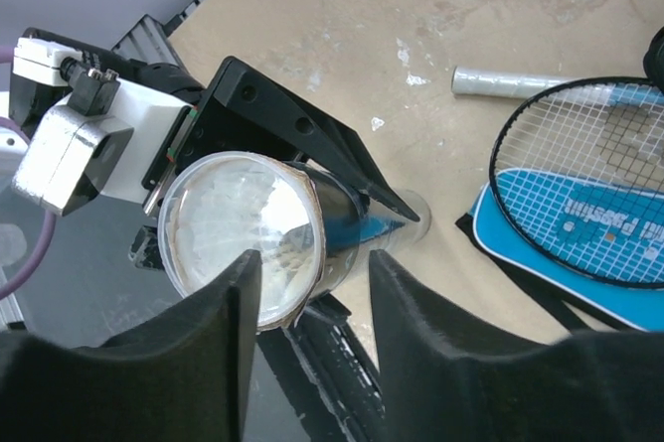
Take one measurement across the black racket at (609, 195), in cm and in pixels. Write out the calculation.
True size: about 22.5 cm
Edges: (550, 89), (660, 287)
Size in pixels = sqrt((660 - 550)^2 + (287 - 89)^2) = 227 px
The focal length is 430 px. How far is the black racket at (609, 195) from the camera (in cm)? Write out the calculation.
Distance = focal length * true size / size in pixels = 430 * 22.5 / 227 = 42.6 cm
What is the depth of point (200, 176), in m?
0.172
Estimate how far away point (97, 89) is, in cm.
17.9
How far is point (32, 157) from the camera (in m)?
0.174
